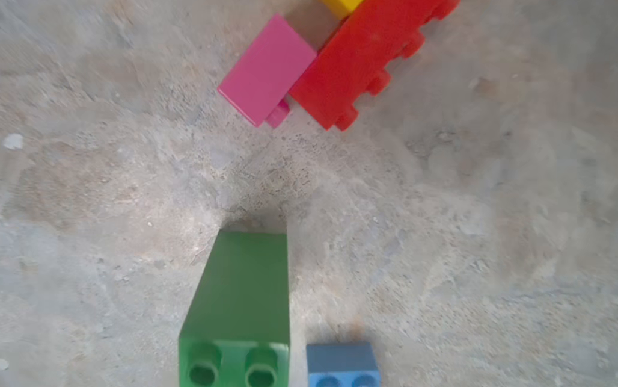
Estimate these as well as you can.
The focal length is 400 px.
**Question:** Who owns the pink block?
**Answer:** I can't tell from the photo who owns it.

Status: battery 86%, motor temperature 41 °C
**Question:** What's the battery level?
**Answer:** 86%

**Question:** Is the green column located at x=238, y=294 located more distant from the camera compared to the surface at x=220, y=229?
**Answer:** no

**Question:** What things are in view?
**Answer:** Green, blue, pink, red and yellow toy blocks are on a grey surface.

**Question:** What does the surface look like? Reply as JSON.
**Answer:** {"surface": "mottled grey, stone-like"}

